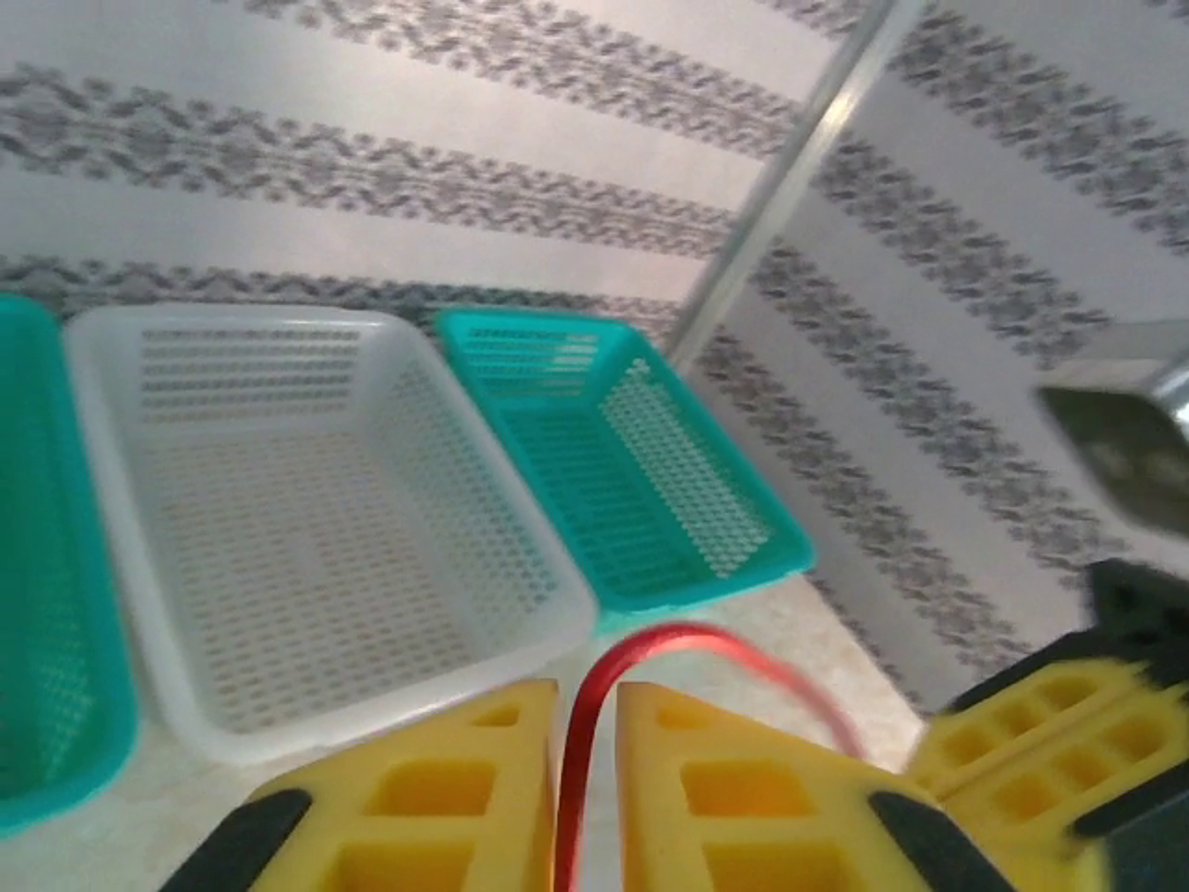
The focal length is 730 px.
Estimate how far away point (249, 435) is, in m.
0.604
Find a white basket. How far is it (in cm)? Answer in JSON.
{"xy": [340, 558], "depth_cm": 55.7}
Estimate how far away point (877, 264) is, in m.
0.787
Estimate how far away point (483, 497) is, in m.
0.566
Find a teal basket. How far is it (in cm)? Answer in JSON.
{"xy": [67, 707], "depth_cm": 36.0}
